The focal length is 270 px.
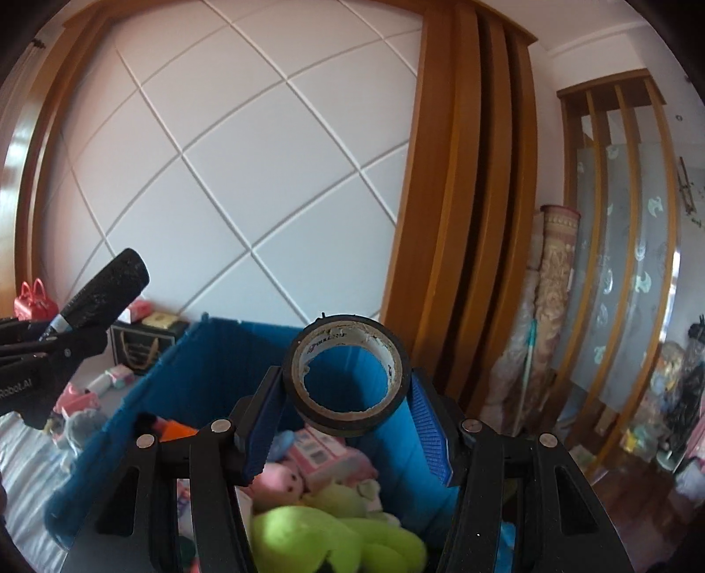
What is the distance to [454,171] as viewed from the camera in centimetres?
67.5

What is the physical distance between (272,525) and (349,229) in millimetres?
780

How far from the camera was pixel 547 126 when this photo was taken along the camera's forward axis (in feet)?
2.771

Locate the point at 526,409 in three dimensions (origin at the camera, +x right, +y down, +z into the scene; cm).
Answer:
(78.8, 47.5, 93.2)

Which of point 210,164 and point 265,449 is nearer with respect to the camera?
point 265,449

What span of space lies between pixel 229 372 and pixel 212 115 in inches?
30.89

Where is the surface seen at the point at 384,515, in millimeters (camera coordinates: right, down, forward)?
(52, 301, 293)

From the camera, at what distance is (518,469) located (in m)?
0.060

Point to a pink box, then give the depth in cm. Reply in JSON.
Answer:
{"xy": [331, 454], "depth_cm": 36.4}

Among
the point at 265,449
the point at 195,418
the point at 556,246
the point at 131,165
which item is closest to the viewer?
the point at 265,449

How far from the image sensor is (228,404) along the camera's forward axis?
0.596 meters

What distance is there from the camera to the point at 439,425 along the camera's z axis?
7.9cm

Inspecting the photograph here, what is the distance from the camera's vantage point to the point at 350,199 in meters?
0.797

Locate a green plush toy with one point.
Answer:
(326, 537)

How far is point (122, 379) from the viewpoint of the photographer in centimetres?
59.0

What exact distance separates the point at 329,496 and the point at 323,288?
63.8 centimetres

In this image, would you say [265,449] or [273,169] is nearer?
[265,449]

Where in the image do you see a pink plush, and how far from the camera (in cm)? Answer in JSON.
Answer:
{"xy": [282, 480], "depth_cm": 23.2}

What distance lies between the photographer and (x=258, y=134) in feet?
2.276

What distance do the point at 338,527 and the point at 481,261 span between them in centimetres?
79.2
